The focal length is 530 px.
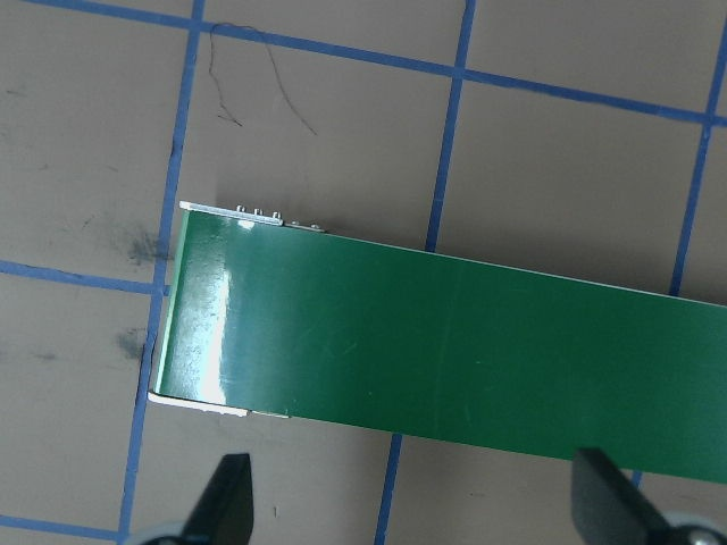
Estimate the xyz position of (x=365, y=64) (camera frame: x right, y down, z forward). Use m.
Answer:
(-0.004, -0.187, 0.479)

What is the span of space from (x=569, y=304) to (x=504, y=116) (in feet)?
0.608

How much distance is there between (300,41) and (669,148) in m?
0.361

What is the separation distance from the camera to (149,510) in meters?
0.492

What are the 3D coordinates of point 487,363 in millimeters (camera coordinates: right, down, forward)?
(96, 77, 430)

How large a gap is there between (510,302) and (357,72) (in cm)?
24.8

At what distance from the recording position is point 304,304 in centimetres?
42.0

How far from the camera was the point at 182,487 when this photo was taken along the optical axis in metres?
0.493

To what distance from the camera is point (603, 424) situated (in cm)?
43.7

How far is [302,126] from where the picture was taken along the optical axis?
1.573 ft

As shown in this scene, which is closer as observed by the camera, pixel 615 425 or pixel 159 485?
pixel 615 425

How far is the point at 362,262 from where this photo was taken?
0.420 m

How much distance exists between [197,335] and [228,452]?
14.2cm

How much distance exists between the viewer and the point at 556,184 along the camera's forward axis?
495 mm

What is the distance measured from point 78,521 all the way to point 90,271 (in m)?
0.236

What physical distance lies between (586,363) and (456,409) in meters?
0.114

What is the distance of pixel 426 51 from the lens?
481 millimetres

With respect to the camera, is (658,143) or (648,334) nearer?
(648,334)

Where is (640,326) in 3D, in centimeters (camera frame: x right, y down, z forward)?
(22.3, 4.7, 43.3)

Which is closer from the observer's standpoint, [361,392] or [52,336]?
[361,392]

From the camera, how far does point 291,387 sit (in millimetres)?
424
